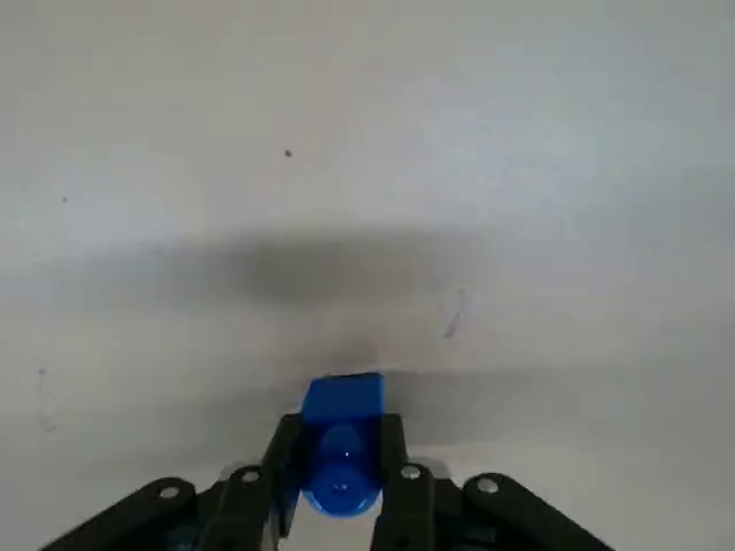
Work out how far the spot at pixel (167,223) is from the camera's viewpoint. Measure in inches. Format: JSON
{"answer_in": 7.6}
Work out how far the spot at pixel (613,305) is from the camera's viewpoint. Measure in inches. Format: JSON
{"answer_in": 7.2}
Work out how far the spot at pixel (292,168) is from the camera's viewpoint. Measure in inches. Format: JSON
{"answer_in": 7.3}
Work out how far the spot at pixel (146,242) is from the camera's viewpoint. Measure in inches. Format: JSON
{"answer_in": 7.7}
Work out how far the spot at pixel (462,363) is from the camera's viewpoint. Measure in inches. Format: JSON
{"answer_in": 7.6}
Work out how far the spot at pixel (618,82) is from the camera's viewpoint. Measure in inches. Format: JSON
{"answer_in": 6.8}
